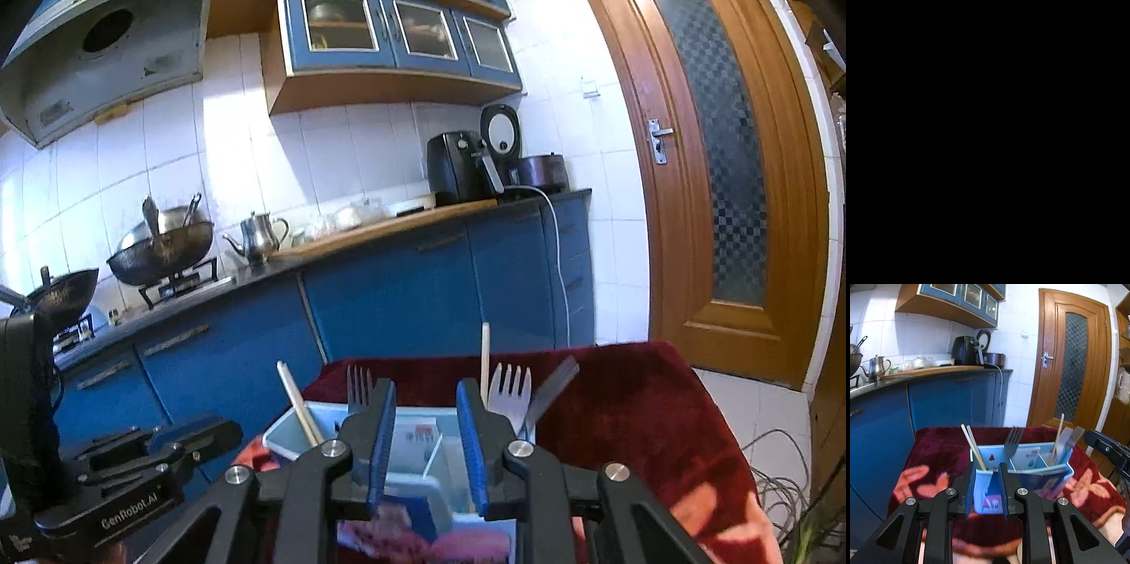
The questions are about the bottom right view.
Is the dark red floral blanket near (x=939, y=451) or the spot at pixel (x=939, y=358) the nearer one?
The dark red floral blanket near (x=939, y=451)
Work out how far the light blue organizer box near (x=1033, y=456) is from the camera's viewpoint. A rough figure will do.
23 centimeters
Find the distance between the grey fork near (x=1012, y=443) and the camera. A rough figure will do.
22 centimeters
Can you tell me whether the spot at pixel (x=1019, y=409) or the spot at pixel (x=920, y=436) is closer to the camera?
The spot at pixel (x=920, y=436)
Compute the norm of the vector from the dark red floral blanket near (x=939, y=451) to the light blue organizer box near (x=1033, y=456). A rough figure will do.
25 centimeters
